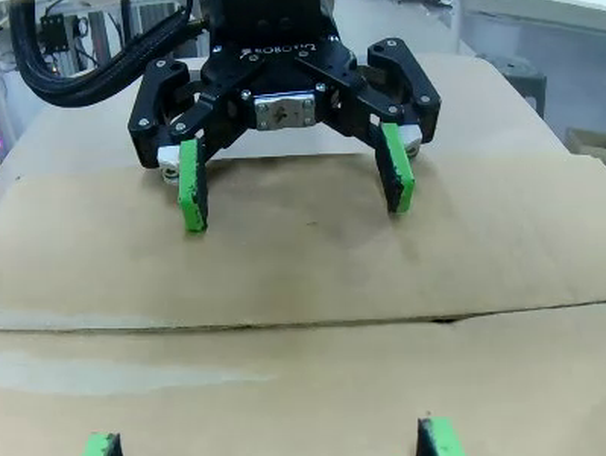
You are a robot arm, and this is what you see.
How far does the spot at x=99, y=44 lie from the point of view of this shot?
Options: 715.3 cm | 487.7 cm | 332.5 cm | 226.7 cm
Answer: 226.7 cm
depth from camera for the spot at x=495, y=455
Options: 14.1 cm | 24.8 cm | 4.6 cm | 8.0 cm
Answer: 14.1 cm
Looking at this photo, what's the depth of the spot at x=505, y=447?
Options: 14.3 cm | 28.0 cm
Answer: 14.3 cm
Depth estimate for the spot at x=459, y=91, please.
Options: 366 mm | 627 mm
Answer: 627 mm
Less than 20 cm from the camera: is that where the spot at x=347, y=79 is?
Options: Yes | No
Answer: No
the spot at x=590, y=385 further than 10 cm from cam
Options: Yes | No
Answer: Yes
